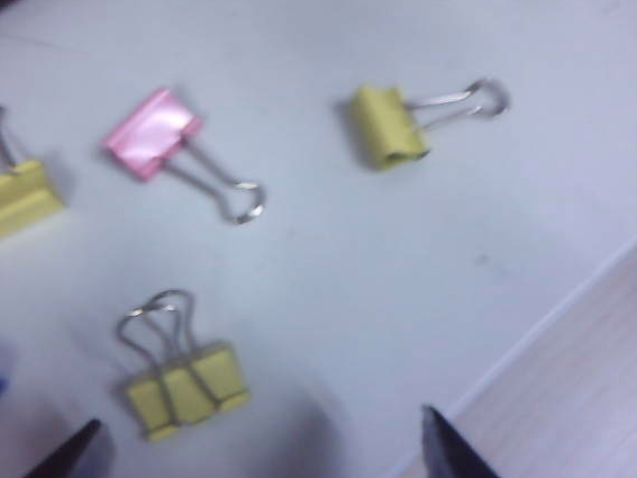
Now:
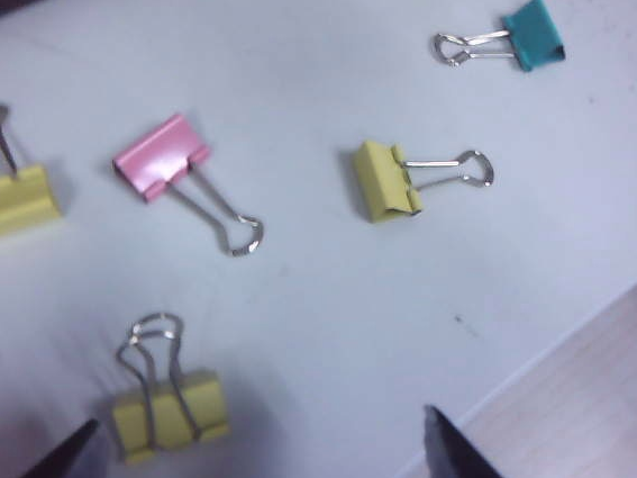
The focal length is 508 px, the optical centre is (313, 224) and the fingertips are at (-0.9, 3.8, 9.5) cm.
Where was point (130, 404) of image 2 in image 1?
[145, 382]
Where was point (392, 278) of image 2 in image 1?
[403, 226]
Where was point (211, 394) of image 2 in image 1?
[224, 365]
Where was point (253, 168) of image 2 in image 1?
[247, 132]
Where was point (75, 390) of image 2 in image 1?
[94, 375]
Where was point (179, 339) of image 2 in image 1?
[189, 313]
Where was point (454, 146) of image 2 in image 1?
[462, 76]
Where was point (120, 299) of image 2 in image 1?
[128, 282]
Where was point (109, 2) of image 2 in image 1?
out of view
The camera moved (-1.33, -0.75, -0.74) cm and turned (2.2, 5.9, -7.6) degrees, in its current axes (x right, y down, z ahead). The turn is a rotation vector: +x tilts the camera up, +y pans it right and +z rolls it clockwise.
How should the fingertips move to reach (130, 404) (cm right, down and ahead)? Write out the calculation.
In image 1: (145, 382)
Lens distortion: small
With the camera's turn undone = (145, 382) rotated by (-2.2, -5.9, 7.6) degrees = (60, 382)
Disparity in x = 60 - 130 = -70 px
Pixels from centre = 60 - 313 = -253 px
Depth = (focal length * move right - pixels from centre * move ahead) / disparity = (508 * (-1.33) - (-253) * (-0.74)) / (-70) = (-675.64 - 187.22) / (-70) = -862.86 / (-70) = 12.3 cm
Right of the camera = (x - centre x) * depth / focal length = (130 - 313) * 12.3 / 508 = -4.4 cm
Down from the camera = (y - centre y) * depth / focal length = (404 - 224) * 12.3 / 508 = 4.4 cm
From the fingertips = (right, down, depth) - fingertips = (-4.4, 4.4, 12.3) - (-0.9, 3.8, 9.5) = (-3.5, 0.6, 2.8) cm
Would closing now pinch that exact spot? no
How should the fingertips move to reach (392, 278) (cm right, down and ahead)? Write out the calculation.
In image 1: (403, 226)
Lens distortion: small
With the camera's turn undone = (403, 226) rotated by (-2.2, -5.9, 7.6) degrees = (348, 254)
Disparity in x = 348 - 392 = -44 px
Pixels from centre = 348 - 313 = 35 px
Depth = (focal length * move right - pixels from centre * move ahead) / disparity = (508 * (-1.33) - 35 * (-0.74)) / (-44) = (-675.64 - (-25.9)) / (-44) = -649.74 / (-44) = 14.8 cm
Right of the camera = (x - centre x) * depth / focal length = (392 - 313) * 14.8 / 508 = 2.3 cm
Down from the camera = (y - centre y) * depth / focal length = (278 - 224) * 14.8 / 508 = 1.6 cm
From the fingertips = (right, down, depth) - fingertips = (2.3, 1.6, 14.8) - (-0.9, 3.8, 9.5) = (3.2, -2.2, 5.3) cm
Would closing now pinch that exact spot? no
